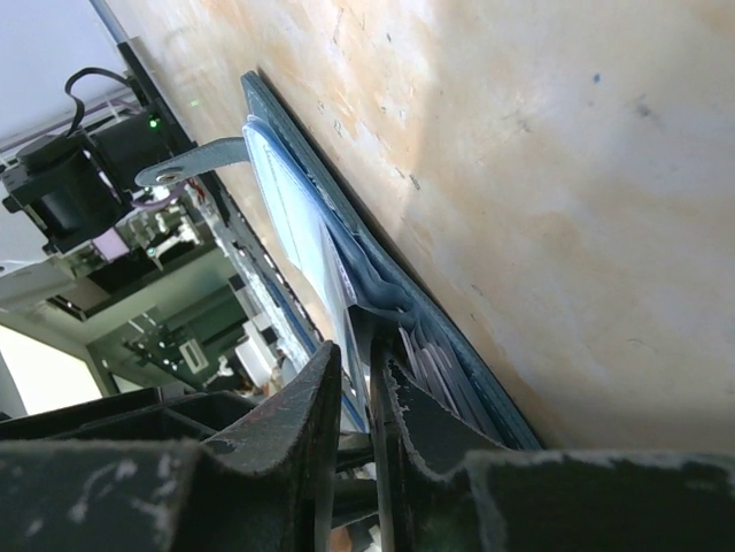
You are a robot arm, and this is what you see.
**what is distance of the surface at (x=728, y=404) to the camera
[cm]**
5.1 cm.

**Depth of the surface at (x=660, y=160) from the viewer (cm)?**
4.3 cm.

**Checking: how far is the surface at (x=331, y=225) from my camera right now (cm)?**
12.4 cm.

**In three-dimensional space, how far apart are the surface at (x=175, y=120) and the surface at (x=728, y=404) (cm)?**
47.8 cm.

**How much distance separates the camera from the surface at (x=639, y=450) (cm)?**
7.1 cm.

